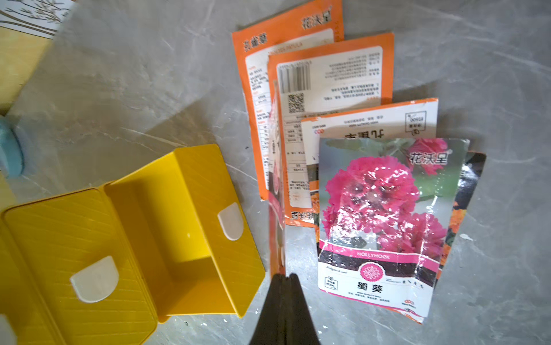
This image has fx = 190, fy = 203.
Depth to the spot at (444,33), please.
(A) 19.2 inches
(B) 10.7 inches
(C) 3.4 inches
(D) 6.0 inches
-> (D)
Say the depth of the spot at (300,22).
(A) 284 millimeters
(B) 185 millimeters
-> (B)
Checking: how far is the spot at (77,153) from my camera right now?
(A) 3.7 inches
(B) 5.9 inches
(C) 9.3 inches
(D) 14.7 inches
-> (D)
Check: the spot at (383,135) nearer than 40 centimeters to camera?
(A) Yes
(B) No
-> (A)
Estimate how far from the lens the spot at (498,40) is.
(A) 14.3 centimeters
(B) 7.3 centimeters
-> (A)
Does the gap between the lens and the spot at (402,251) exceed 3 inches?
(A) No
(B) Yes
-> (B)
